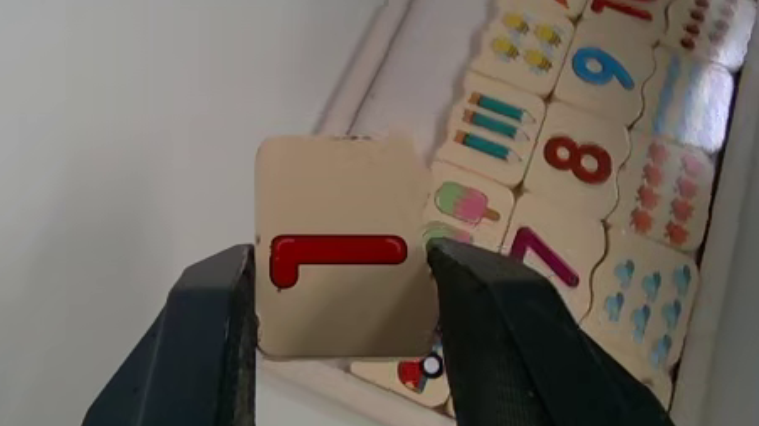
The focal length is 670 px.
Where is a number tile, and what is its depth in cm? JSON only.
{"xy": [581, 149], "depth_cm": 20.6}
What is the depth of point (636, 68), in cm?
22.0
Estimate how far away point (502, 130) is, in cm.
20.8
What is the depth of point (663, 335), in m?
0.183
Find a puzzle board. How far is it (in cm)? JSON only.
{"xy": [571, 73], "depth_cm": 21.8}
